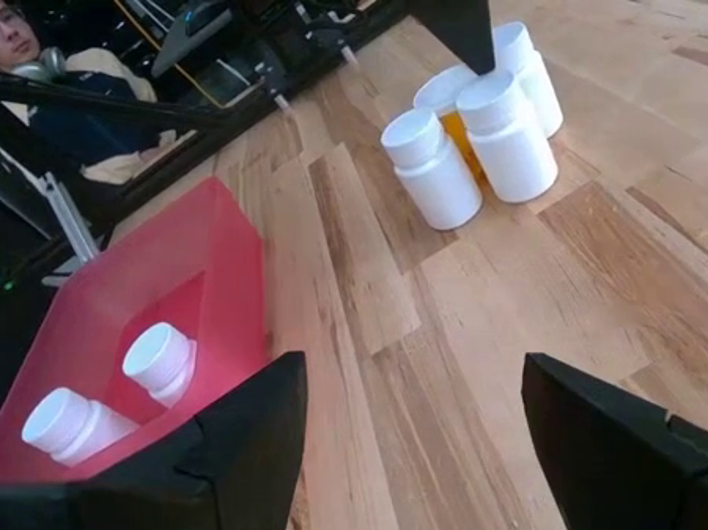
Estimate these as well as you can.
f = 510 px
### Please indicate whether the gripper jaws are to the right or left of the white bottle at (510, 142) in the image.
left

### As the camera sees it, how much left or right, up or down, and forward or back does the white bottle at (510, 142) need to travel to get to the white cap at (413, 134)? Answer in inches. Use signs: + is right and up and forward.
(-2.1, 0.2, 0.3)

